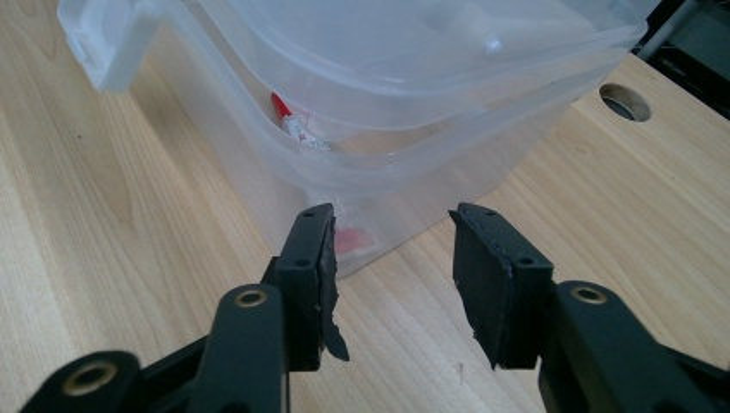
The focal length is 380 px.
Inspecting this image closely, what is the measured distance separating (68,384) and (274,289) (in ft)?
0.106

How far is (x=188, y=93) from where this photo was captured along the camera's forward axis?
24.8cm

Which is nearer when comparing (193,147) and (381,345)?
(381,345)

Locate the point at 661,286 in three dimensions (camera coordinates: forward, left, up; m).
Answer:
(0.235, -0.188, -0.050)

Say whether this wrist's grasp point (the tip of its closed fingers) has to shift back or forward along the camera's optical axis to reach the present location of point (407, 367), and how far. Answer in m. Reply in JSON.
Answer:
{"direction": "forward", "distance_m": 0.068}

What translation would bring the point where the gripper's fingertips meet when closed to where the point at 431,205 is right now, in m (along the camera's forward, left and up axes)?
(0.091, -0.028, 0.007)

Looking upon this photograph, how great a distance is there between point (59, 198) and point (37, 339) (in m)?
0.073

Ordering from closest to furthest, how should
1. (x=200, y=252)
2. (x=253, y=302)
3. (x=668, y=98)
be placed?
(x=253, y=302) → (x=200, y=252) → (x=668, y=98)

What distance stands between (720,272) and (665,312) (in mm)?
65

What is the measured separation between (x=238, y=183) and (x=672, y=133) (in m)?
0.363

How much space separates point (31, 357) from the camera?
0.156 m

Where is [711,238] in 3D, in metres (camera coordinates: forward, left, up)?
(0.265, -0.248, -0.023)

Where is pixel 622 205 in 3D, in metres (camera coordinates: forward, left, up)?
(0.267, -0.185, 0.001)

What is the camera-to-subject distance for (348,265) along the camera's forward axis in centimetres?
20.0

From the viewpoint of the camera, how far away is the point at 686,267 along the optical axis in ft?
0.810

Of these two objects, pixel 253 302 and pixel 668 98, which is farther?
pixel 668 98

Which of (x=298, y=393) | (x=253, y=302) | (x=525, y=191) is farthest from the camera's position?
(x=525, y=191)

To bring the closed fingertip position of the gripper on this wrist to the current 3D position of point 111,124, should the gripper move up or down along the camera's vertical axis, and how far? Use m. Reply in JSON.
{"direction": "up", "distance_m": 0.056}

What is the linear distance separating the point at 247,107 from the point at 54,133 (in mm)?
177

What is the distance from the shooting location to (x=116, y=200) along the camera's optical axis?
20.0 cm

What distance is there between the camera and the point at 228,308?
0.066 metres

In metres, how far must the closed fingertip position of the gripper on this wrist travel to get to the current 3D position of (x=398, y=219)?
0.080

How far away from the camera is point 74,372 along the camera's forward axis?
5.4cm

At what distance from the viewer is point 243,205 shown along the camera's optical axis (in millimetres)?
212

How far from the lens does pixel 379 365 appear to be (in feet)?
0.586

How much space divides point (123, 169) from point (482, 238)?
0.683 ft

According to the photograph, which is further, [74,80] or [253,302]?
[74,80]
